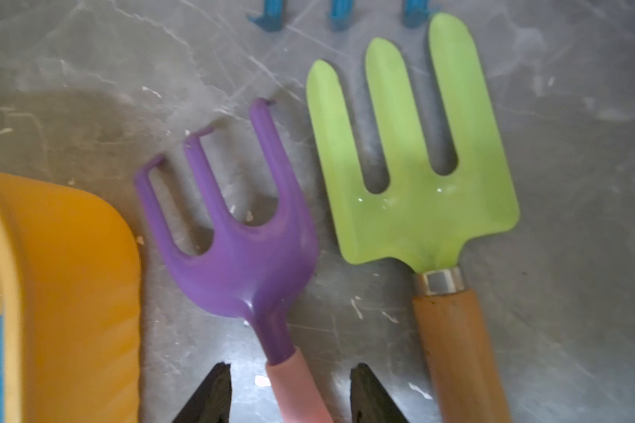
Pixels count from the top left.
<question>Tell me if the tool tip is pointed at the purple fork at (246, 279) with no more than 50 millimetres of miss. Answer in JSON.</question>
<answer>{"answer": true}</answer>
